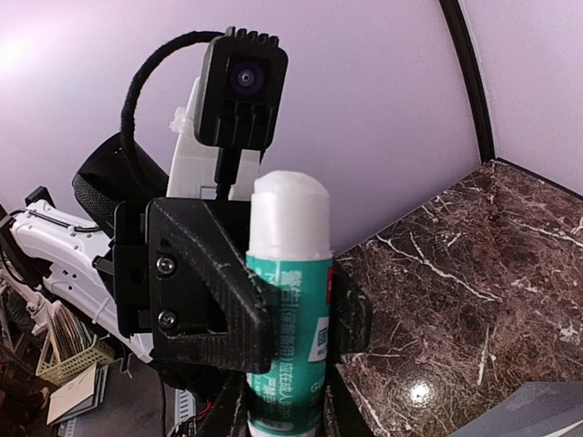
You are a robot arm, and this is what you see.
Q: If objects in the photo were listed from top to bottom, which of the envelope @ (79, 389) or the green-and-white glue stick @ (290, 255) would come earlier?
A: The green-and-white glue stick.
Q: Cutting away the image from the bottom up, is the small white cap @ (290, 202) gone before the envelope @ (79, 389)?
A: No.
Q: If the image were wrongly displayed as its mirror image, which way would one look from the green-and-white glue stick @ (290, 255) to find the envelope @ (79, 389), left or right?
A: Right.
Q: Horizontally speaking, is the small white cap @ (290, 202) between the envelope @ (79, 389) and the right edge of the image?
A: Yes.
